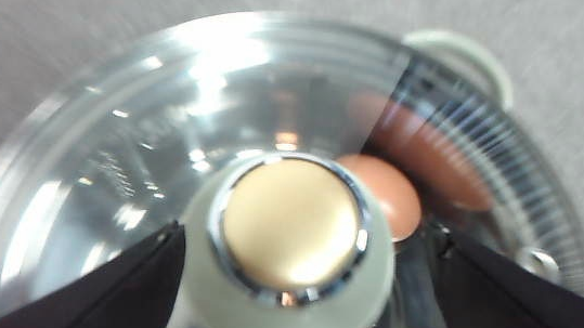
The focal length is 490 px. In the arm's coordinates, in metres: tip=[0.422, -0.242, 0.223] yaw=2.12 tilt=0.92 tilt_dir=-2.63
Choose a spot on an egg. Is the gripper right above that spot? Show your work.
Egg: pixel (389, 186)
Spot straight below the gripper: (303, 244)
Error right in the image ~ 0.051 m
Error up in the image ~ 0.071 m
Image right, in the arm's axes = (cos(yaw), sin(yaw)) = (cos(2.12), sin(2.12)) = (-0.522, 0.853)
Image up, in the arm's axes = (-sin(yaw), cos(yaw)) = (-0.853, -0.522)
Move = error right * image right + error up * image up = 0.051 * (-0.522, 0.853) + 0.071 * (-0.853, -0.522) = (-0.087, 0.006) m
Target = tip + move = (0.422, -0.242) + (-0.087, 0.006) = (0.335, -0.236) m
Distance to move = sqrt((-0.087)**2 + 0.006**2) = 0.087 m
Lined up (within 0.02 m)? 0.087 >= 0.02, so no
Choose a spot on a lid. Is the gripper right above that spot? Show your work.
Lid: pixel (115, 156)
Spot straight below the gripper: (303, 244)
Error right in the image ~ -0.085 m
Error up in the image ~ 0.068 m
Image right, in the arm's axes = (cos(yaw), sin(yaw)) = (cos(2.12), sin(2.12)) = (-0.522, 0.853)
Image up, in the arm's axes = (-sin(yaw), cos(yaw)) = (-0.853, -0.522)
Move = error right * image right + error up * image up = -0.085 * (-0.522, 0.853) + 0.068 * (-0.853, -0.522) = (-0.014, -0.108) m
Target = tip + move = (0.422, -0.242) + (-0.014, -0.108) = (0.408, -0.350) m
Distance to move = sqrt((-0.014)**2 + (-0.108)**2) = 0.109 m
Lined up (within 0.02 m)? 0.109 >= 0.02, so no
